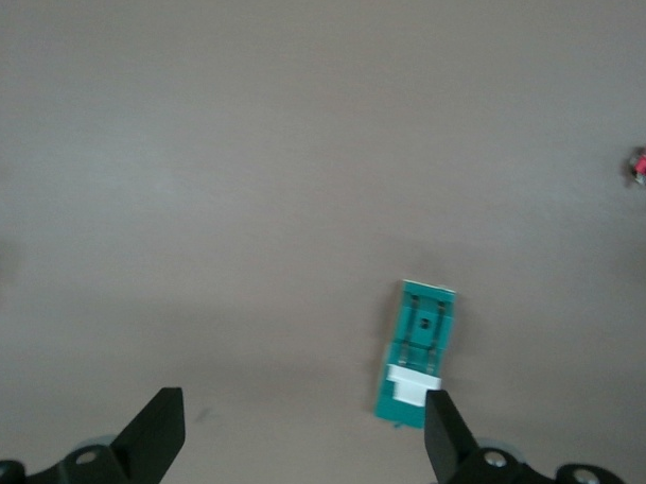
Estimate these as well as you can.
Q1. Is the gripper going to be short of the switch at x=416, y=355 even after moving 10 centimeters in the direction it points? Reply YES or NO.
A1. YES

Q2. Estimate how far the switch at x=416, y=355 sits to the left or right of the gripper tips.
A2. About 8.0 centimeters right.

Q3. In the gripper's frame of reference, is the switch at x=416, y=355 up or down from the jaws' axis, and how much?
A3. Move the gripper 3.2 centimeters down.

